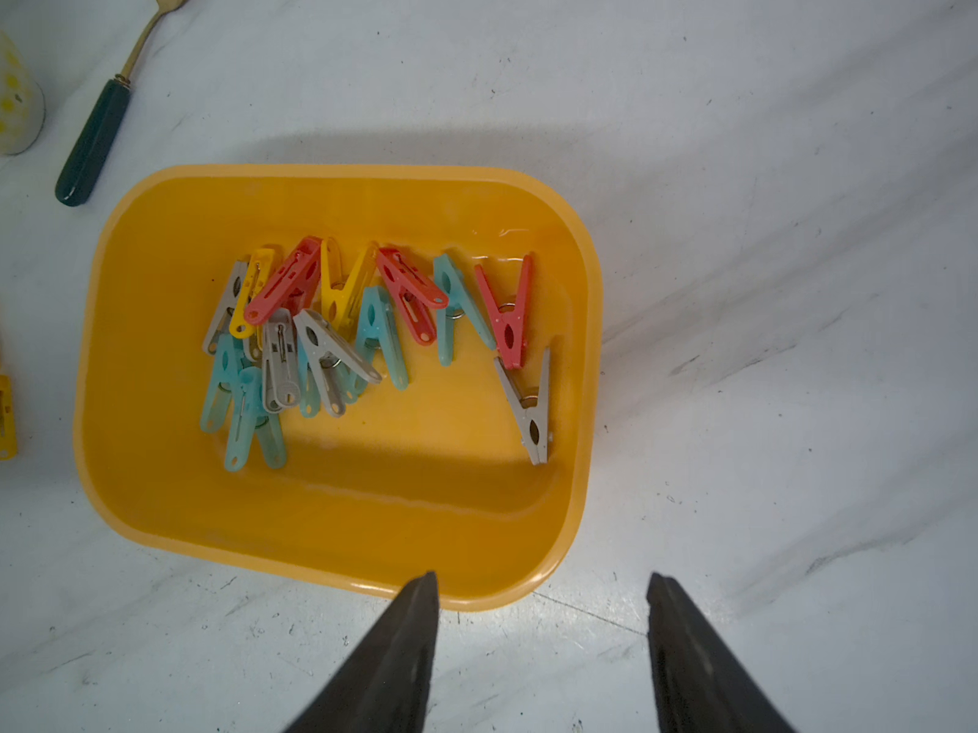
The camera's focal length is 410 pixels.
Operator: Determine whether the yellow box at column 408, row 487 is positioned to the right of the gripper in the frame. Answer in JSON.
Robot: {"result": false}
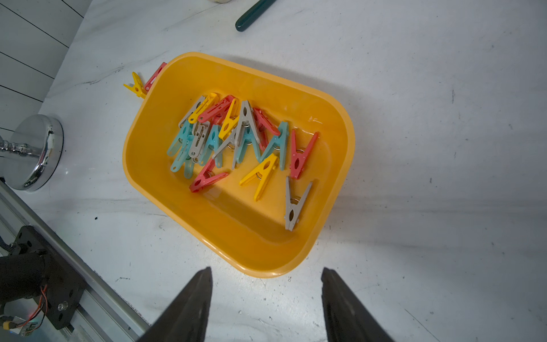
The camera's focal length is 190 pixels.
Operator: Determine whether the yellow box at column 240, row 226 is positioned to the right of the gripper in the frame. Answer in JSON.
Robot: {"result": false}
